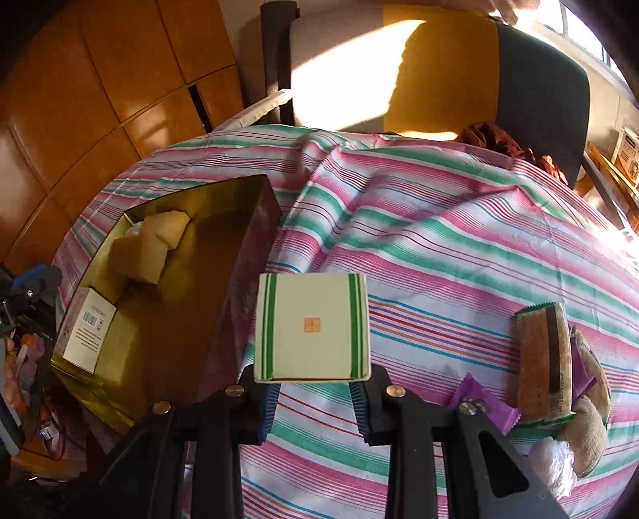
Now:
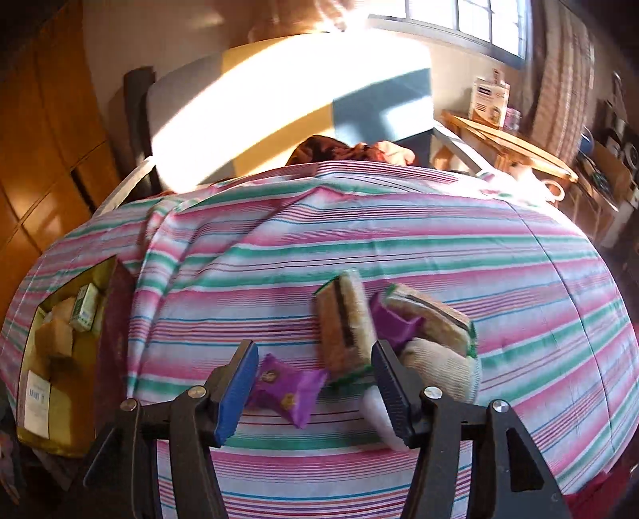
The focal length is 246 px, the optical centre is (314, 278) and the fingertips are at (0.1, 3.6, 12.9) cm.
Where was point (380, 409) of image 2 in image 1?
[552, 463]
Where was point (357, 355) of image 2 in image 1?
[558, 405]
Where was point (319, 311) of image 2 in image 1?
[521, 336]
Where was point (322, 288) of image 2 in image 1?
[528, 310]
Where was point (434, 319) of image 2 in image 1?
[600, 382]
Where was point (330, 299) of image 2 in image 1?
[541, 329]
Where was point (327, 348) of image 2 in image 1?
[526, 385]
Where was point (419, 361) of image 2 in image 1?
[586, 422]
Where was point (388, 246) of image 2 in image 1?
[570, 283]
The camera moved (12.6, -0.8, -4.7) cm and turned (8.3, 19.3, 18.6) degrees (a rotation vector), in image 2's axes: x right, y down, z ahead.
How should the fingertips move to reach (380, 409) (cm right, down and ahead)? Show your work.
In image 1: (552, 463)
Lens distortion: too large to triangulate
Estimated depth ≈ 15.6 cm
Right of the camera ≈ 4.8 cm
Down from the camera ≈ 9.4 cm
Offset = (right, down, depth) - fingertips = (4.8, 9.4, 15.6) - (0.1, 3.6, 12.9) = (4.7, 5.8, 2.7) cm
Between the fingers? no
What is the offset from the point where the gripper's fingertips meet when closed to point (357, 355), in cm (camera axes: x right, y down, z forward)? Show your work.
In image 1: (558, 405)
Lens distortion: too large to triangulate
Estimated depth ≈ 18.4 cm
Right of the camera ≈ 3.4 cm
Down from the camera ≈ 6.0 cm
Offset = (right, down, depth) - fingertips = (3.4, 6.0, 18.4) - (0.1, 3.6, 12.9) = (3.3, 2.4, 5.5) cm
Between the fingers? no
